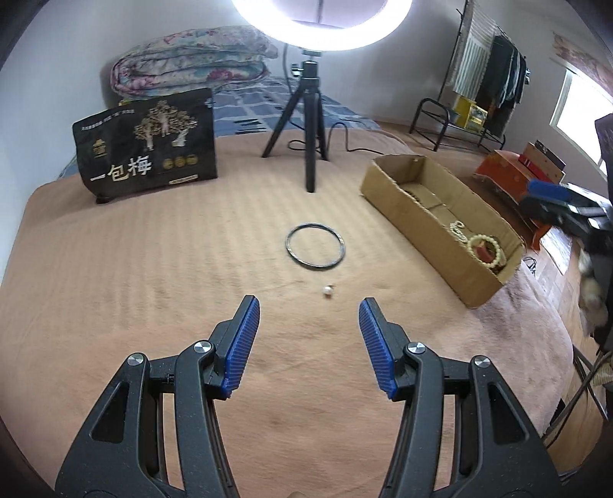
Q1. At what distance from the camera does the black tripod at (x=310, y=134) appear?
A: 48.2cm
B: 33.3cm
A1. B

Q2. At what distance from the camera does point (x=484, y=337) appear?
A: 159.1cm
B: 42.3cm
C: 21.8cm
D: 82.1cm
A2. C

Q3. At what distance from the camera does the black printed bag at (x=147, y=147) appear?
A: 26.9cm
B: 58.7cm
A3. A

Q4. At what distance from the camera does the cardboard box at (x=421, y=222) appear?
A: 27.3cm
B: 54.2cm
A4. A

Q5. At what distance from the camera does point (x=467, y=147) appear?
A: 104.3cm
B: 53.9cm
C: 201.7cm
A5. C

